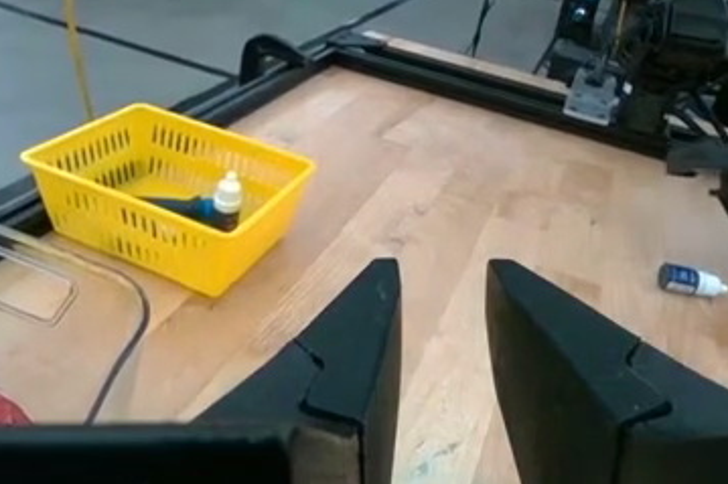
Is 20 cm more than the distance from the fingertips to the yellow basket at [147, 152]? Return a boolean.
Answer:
false
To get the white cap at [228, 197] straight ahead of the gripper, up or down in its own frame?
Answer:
down
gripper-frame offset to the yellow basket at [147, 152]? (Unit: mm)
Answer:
left: 186 mm / down: 101 mm / forward: 366 mm
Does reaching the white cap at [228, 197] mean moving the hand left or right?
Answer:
left
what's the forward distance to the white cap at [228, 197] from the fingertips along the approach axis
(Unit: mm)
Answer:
299 mm
